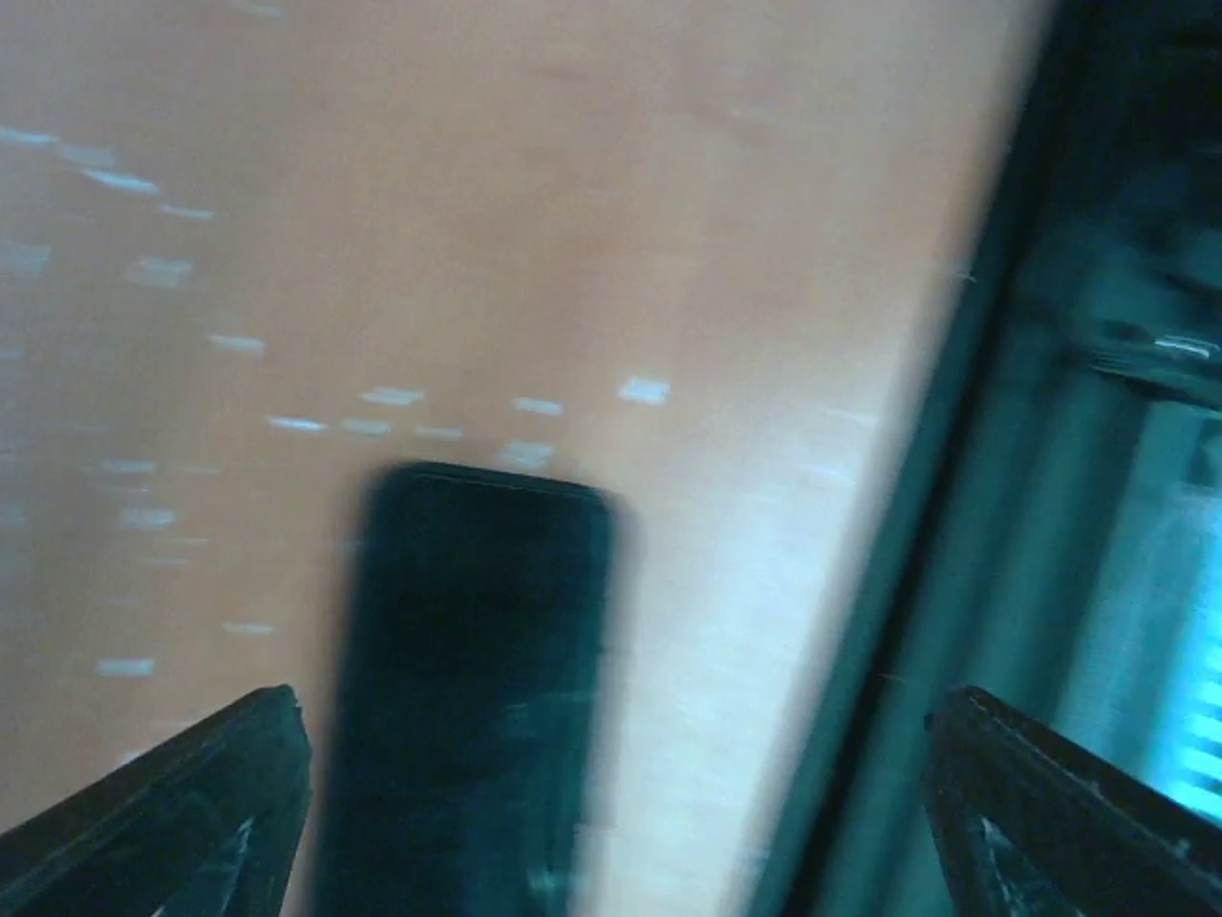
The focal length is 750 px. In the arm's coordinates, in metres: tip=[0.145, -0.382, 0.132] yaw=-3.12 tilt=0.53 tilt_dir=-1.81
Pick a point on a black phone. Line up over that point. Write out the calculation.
Black phone: at (468, 677)
Going straight down, the gripper lands at: (551, 614)
Offset right in the image: about -0.023 m
Offset up in the image: about -0.017 m
Image right, in the arm's axes = (cos(yaw), sin(yaw)) = (cos(-3.12), sin(-3.12)) = (-1.000, -0.022)
Image up, in the arm's axes = (-sin(yaw), cos(yaw)) = (0.022, -1.000)
Move = offset right * image right + offset up * image up = -0.023 * (-1.000, -0.022) + (-0.017) * (0.022, -1.000) = (0.023, 0.018) m
New position = tip + move = (0.145, -0.382) + (0.023, 0.018) = (0.168, -0.364) m
Distance to move = sqrt(0.023^2 + 0.018^2) = 0.029 m
Already lined up (within 0.02 m)? 0.029 >= 0.02, so no
